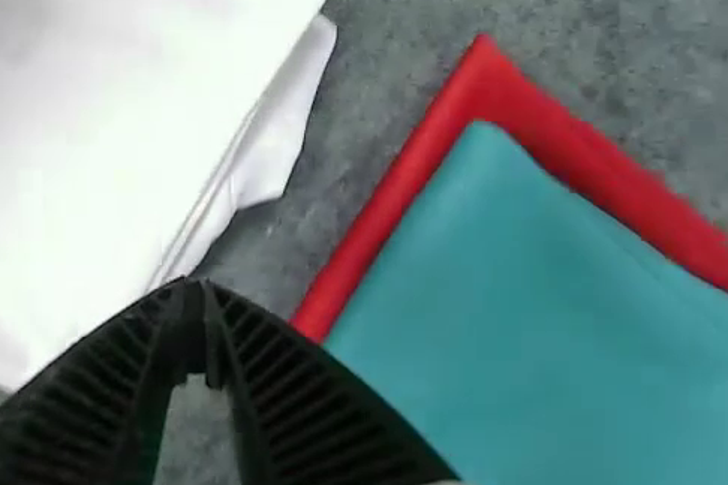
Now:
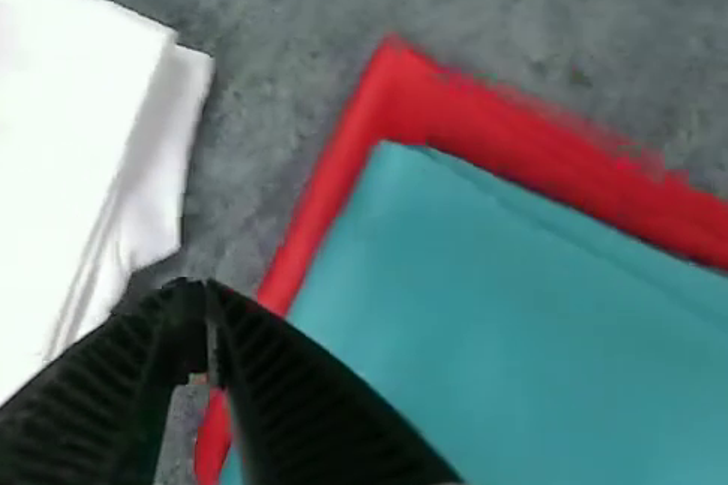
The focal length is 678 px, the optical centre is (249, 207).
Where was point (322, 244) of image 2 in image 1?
[408, 210]
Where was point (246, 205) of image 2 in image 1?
[332, 170]
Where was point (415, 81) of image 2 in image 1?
[504, 77]
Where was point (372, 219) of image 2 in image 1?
[461, 189]
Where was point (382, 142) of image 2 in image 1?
[477, 123]
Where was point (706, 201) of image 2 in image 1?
[710, 224]
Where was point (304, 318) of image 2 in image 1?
[386, 275]
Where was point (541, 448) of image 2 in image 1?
[568, 425]
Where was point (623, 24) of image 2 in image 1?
[658, 66]
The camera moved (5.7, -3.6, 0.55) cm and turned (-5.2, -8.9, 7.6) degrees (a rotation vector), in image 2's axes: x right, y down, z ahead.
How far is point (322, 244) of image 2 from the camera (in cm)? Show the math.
Same point in image 1: (408, 210)
Lens distortion: small
With the camera's turn undone = (408, 210) rotated by (5.2, 8.9, -7.6) degrees = (520, 117)
Disparity in x = 520 − 322 = 198 px
Pixels from centre = 520 − 249 = 271 px
Depth = (focal length × move right − pixels from centre × move ahead) ÷ disparity = (678 × 5.7 − 271 × 0.55) ÷ 198 = (3864.6 − 149.05) ÷ 198 = 3715.55 ÷ 198 = 18.8 cm
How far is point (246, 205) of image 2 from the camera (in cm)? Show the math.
Same point in image 1: (332, 170)
Lens distortion: small
With the camera's turn undone = (332, 170) rotated by (5.2, 8.9, -7.6) degrees = (433, 87)
Disparity in x = 433 − 246 = 187 px
Pixels from centre = 433 − 249 = 184 px
Depth = (focal length × move right − pixels from centre × move ahead) ÷ disparity = (678 × 5.7 − 184 × 0.55) ÷ 187 = (3864.6 − 101.2) ÷ 187 = 3763.4 ÷ 187 = 20.1 cm
